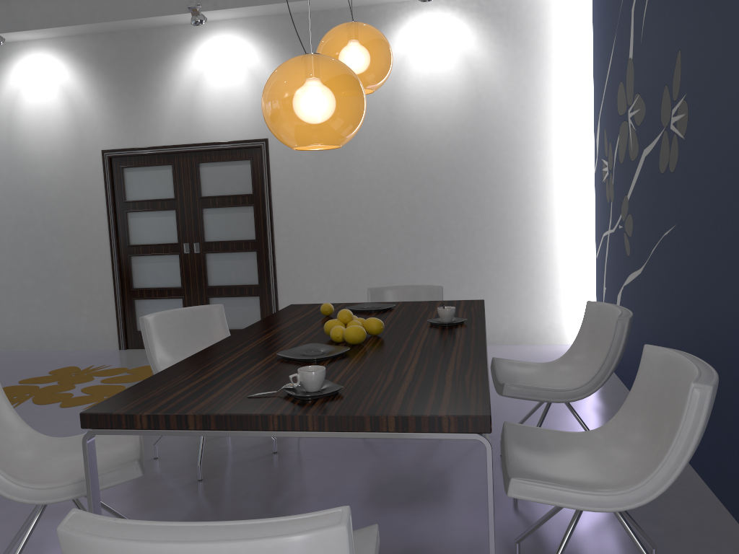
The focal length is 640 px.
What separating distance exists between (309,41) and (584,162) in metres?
2.78

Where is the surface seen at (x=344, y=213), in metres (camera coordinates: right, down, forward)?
(-0.24, -0.61, 6.14)

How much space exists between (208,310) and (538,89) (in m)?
3.66

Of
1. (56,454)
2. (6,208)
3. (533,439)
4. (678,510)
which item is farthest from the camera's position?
(6,208)

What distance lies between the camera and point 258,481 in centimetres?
317

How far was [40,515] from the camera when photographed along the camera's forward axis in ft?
7.15

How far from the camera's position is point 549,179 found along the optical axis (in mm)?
5786

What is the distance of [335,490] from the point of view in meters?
3.03

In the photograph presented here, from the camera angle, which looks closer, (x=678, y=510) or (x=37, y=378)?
(x=678, y=510)

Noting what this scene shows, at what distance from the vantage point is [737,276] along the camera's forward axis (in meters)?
2.47

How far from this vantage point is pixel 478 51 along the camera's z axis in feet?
18.9

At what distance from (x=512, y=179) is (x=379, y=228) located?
1298mm

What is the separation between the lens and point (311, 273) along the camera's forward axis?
6.26m

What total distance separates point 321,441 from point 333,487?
64 cm

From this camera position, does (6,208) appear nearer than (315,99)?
No

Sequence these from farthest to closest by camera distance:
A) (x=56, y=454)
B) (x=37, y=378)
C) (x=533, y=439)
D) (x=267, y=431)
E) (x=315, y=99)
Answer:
1. (x=37, y=378)
2. (x=56, y=454)
3. (x=533, y=439)
4. (x=315, y=99)
5. (x=267, y=431)

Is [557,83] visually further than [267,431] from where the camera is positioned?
Yes

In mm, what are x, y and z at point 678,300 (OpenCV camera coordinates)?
(1557, 118, 3230)

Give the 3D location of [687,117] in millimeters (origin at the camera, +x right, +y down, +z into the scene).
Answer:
(1490, -746, 3000)

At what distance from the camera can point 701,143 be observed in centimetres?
282

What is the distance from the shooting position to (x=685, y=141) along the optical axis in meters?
3.04

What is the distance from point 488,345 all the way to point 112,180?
410cm

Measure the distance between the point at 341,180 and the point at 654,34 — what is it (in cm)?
320
